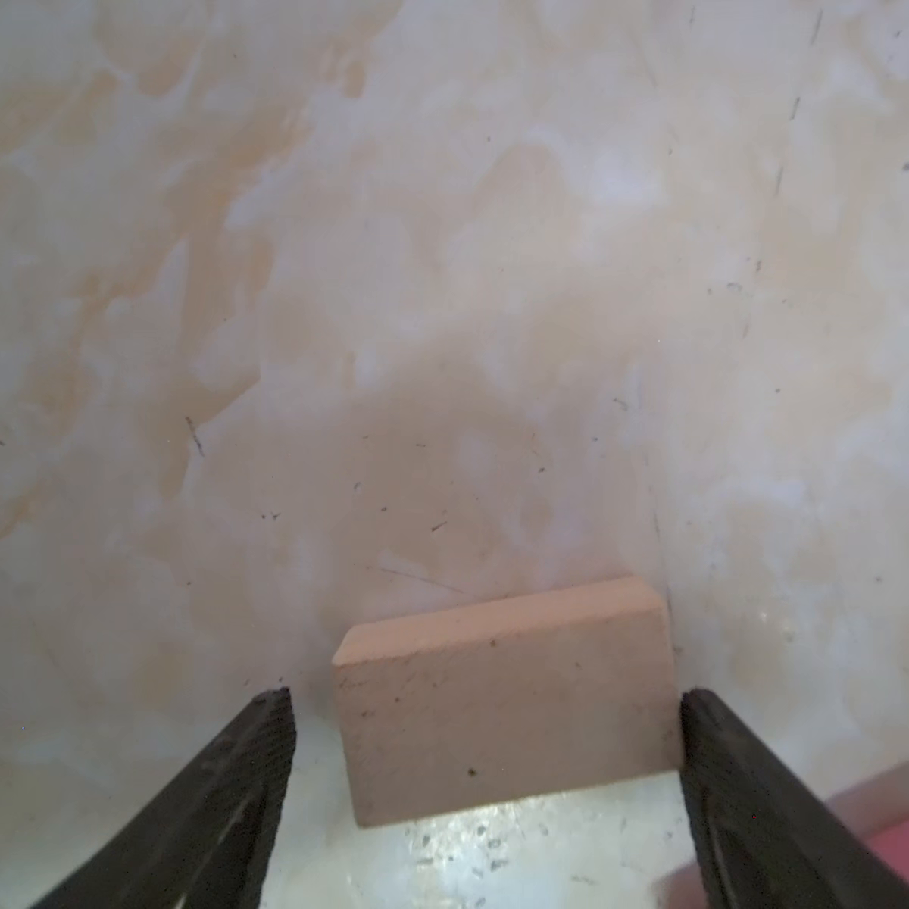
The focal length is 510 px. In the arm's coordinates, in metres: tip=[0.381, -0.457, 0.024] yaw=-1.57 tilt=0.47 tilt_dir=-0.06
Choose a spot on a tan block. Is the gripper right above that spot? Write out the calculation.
Tan block: at (504, 707)
Spot straight below the gripper: (477, 723)
Offset right in the picture ≈ 0.003 m
Offset up in the picture ≈ 0.009 m
Picture right, in the arm's axes = (cos(yaw), sin(yaw)) = (cos(-1.57), sin(-1.57)) = (0.001, -1.000)
Picture up, in the arm's axes = (-sin(yaw), cos(yaw)) = (1.000, 0.001)
Move = offset right · picture right + offset up · picture up = 0.003 · (0.001, -1.000) + 0.009 · (1.000, 0.001) = (0.009, -0.003) m
New position = tip + move = (0.381, -0.457) + (0.009, -0.003) = (0.390, -0.460) m
Distance to move = √(0.009² + (-0.003)²) = 0.009 m
Lined up (within 0.02 m)? 0.009 < 0.02, so yes
